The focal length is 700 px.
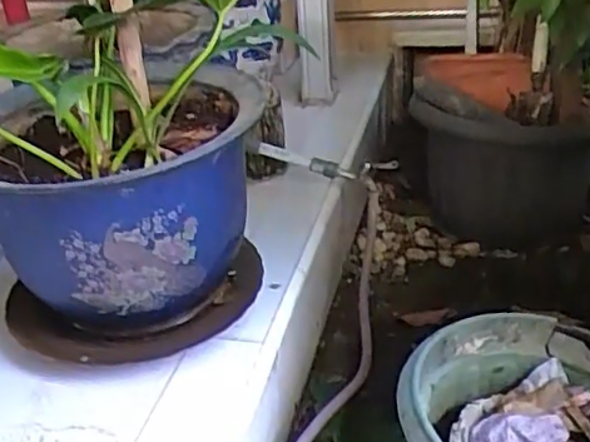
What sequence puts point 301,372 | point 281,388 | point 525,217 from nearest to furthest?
point 281,388 < point 301,372 < point 525,217

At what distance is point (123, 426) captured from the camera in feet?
3.051

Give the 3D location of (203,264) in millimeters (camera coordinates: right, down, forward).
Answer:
(-130, 62, 1009)

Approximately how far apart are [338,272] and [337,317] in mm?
180

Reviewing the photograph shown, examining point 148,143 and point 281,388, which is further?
point 281,388

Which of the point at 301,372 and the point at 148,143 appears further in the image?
the point at 301,372

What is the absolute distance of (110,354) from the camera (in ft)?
3.309

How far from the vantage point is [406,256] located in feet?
5.481

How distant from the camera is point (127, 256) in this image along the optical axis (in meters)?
0.918

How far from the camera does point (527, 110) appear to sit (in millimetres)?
1609

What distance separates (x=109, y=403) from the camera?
3.172 feet

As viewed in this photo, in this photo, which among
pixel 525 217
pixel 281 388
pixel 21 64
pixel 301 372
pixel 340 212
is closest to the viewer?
pixel 21 64

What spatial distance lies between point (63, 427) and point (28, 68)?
46.8cm

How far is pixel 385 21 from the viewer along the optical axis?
7.372 feet

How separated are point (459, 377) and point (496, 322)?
0.102 m

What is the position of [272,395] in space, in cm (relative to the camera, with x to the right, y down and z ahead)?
(-3.3, 25.8, 104.9)

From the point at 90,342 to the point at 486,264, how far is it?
95.2cm

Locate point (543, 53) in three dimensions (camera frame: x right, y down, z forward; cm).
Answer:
(50.9, -34.4, 143.5)

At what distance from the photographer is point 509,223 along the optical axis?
71.84 inches

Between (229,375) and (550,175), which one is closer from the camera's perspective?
(229,375)

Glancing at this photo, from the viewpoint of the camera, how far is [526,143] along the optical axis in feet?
5.085

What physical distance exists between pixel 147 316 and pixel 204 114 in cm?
34.1

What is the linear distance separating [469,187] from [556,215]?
23.5cm
